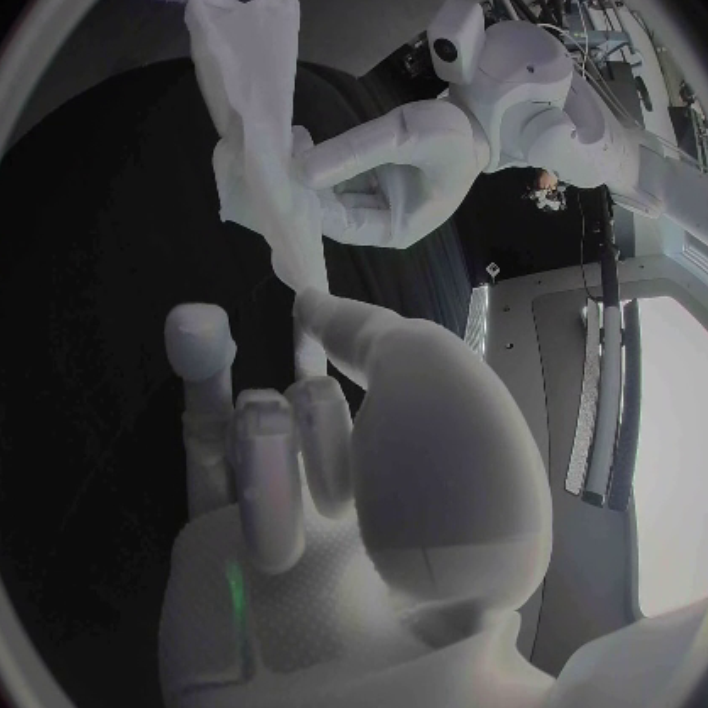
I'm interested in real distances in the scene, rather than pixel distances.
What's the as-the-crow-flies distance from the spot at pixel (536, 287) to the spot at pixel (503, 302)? 0.400 m
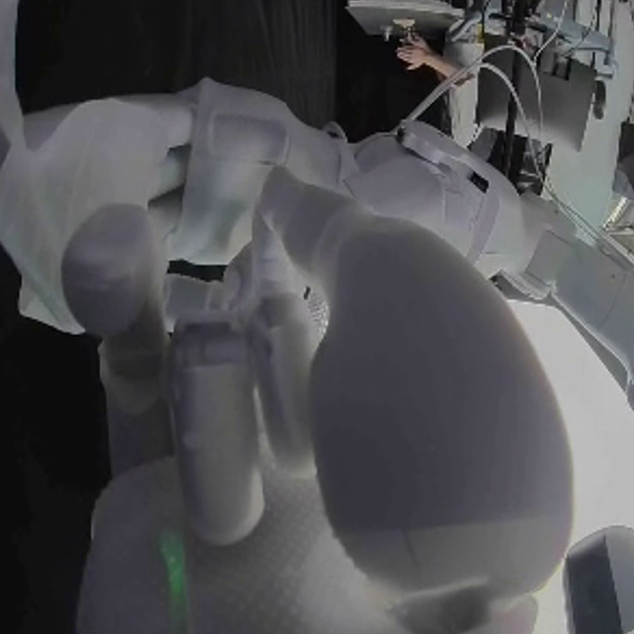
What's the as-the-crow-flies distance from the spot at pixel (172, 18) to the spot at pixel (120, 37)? 0.207 m
